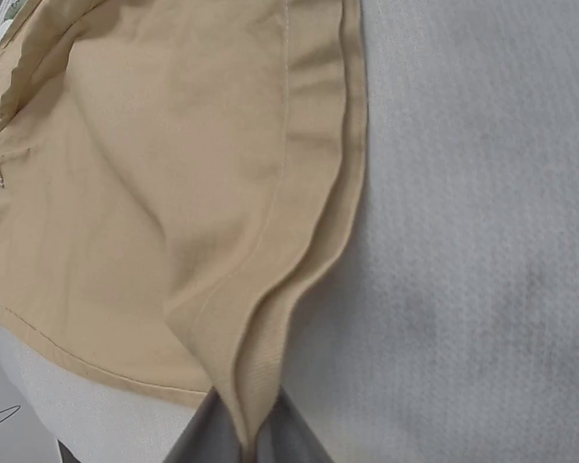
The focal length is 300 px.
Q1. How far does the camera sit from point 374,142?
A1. Around 3.1in

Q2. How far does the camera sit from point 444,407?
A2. Around 2.7in

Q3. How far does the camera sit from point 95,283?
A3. Around 5.1in

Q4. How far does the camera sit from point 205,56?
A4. Around 4.0in

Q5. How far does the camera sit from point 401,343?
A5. Around 2.9in

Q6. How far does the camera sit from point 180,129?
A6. Around 4.0in

